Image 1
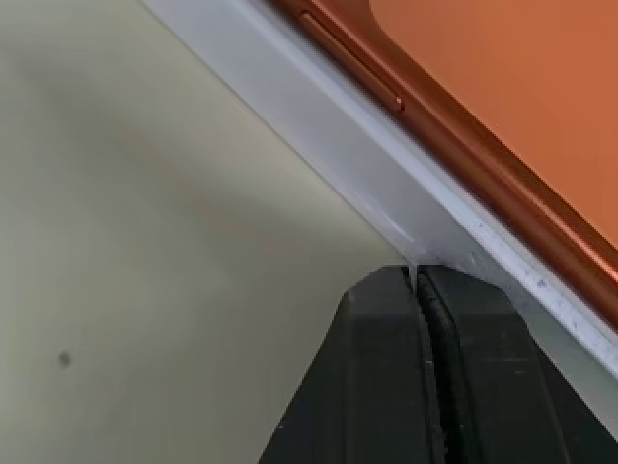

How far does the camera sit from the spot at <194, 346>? 0.096 metres
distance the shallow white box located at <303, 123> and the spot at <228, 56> 0.014 metres
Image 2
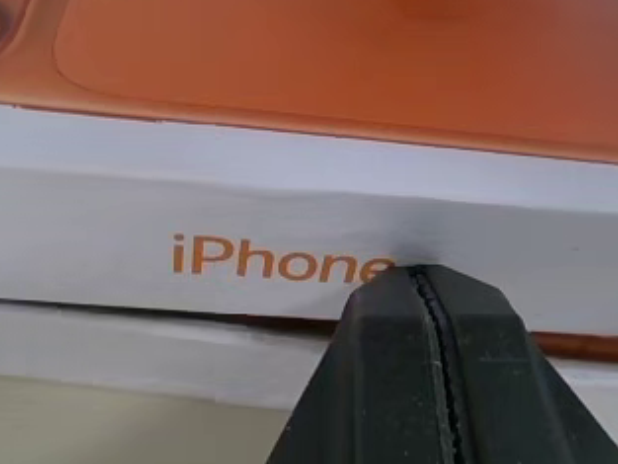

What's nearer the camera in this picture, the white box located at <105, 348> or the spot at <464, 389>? the spot at <464, 389>
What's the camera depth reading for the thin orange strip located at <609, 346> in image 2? 0.115 metres
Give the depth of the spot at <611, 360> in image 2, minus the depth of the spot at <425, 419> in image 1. 0.053 metres
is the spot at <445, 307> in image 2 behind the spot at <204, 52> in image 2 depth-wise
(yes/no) no
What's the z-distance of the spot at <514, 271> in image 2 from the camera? 0.099 metres
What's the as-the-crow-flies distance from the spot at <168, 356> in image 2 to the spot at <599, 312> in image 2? 0.060 metres
